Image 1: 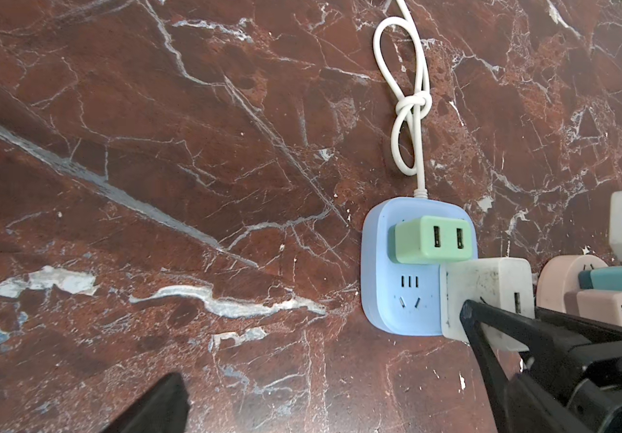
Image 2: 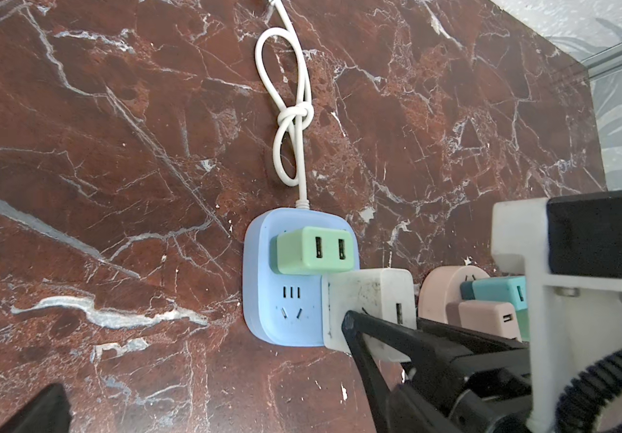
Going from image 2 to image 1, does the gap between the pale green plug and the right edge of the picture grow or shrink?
Shrink.
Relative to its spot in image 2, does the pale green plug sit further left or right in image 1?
Right.
